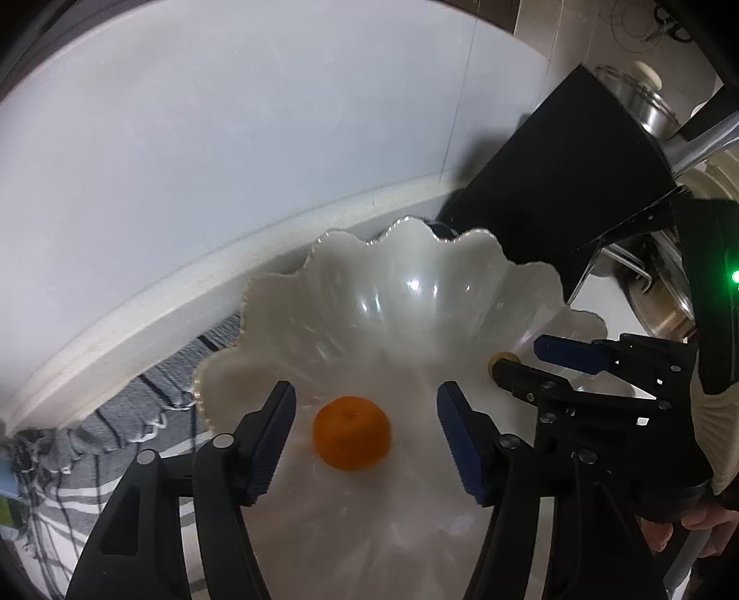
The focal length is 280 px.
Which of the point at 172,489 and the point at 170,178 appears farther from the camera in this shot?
the point at 170,178

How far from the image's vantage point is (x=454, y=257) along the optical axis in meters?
0.214

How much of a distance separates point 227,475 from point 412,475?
0.140 meters

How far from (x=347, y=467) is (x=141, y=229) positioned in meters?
0.194

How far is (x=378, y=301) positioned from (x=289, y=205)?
0.102 metres

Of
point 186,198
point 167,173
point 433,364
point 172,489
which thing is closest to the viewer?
point 172,489

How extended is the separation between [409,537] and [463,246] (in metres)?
0.214

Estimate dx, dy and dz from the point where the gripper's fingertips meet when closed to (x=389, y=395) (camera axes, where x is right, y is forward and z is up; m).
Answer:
(0.017, 0.064, -0.023)

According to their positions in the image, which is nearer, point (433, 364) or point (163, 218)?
point (163, 218)

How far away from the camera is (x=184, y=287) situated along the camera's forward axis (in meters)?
0.182

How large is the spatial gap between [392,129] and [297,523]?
0.293m

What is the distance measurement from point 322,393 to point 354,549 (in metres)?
0.108

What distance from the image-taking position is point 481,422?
0.083m

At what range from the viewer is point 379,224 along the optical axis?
0.260 metres

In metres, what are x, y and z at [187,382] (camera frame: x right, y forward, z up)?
(-0.138, 0.184, -0.053)

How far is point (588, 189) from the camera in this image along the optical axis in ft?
0.469

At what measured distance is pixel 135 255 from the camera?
143 millimetres

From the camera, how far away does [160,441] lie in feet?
0.521

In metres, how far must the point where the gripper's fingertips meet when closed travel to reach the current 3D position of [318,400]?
0.065

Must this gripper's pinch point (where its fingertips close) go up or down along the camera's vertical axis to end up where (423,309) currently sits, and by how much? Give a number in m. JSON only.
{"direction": "up", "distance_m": 0.038}

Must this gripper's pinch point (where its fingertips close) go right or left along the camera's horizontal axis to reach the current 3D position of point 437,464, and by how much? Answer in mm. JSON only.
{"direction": "right", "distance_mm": 48}

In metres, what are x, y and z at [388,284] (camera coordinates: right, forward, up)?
(0.016, 0.213, 0.022)

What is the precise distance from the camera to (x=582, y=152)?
132 millimetres

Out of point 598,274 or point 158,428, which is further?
point 598,274

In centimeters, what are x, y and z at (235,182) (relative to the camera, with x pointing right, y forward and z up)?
(-8.7, 16.0, 8.8)

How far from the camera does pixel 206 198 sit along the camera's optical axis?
6.06 inches

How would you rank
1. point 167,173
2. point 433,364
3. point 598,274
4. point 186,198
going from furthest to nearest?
point 598,274 > point 433,364 > point 186,198 > point 167,173
